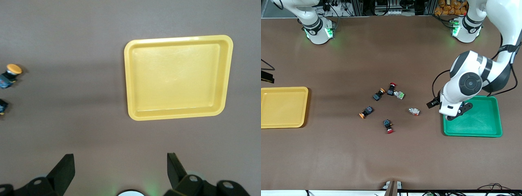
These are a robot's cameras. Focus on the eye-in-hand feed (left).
Width of the yellow tray at <177, 77> greater than 52 cm?
1) No
2) Yes
1

